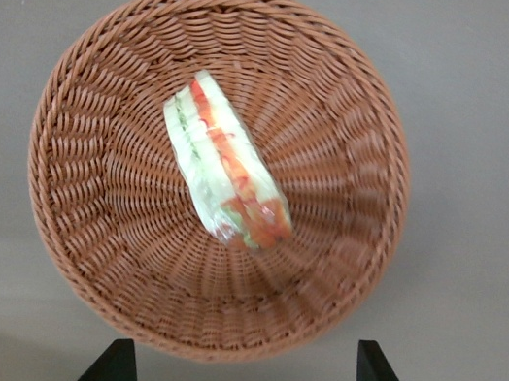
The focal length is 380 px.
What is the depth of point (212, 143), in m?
0.247
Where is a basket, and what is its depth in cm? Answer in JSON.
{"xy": [122, 232], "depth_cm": 34.5}
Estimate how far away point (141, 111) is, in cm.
31.7
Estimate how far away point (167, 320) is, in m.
0.332
